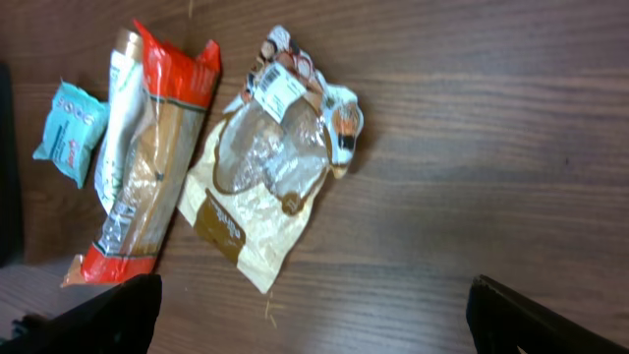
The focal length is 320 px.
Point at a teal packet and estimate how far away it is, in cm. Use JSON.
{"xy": [77, 118], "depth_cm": 39.9}
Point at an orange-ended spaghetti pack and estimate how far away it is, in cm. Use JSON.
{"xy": [180, 77], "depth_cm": 30.8}
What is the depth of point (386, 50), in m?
0.277
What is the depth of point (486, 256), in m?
0.255
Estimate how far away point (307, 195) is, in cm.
28.5
